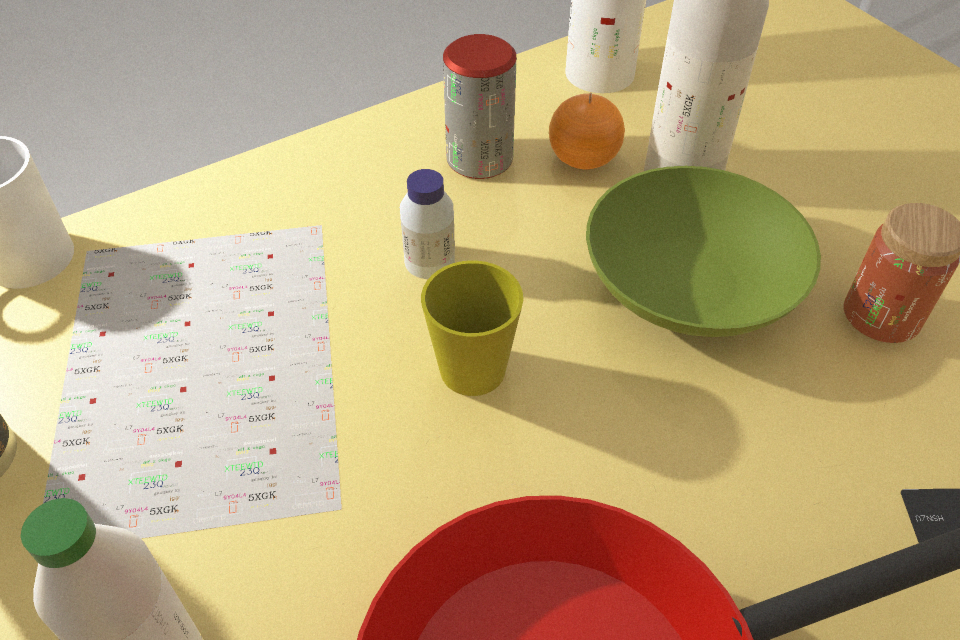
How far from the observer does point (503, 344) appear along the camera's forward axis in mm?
654

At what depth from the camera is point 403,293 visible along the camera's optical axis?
30.41 inches

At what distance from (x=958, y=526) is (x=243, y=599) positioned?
19.46 inches

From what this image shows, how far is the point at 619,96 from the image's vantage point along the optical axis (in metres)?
0.96

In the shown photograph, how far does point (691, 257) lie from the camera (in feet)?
2.61

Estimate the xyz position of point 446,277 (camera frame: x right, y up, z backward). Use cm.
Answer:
(-2.5, 3.2, -67.6)

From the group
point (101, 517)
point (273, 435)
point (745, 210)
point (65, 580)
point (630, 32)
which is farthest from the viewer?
point (630, 32)

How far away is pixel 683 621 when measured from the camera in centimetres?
57.1

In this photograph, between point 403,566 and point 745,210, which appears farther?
point 745,210

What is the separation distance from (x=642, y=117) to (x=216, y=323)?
0.48 m

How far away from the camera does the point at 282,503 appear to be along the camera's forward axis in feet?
2.10

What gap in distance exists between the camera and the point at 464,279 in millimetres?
685

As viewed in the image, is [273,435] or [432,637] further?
[273,435]

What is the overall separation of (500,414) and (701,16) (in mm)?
354

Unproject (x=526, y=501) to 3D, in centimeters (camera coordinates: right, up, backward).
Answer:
(3.1, -12.0, -59.1)

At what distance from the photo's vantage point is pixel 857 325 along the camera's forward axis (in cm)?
73.6

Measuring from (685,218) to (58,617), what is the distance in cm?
59.1

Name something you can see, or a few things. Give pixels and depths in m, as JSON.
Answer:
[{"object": "jar", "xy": [904, 272], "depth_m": 0.674}, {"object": "cup", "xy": [472, 310], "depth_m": 0.706}]
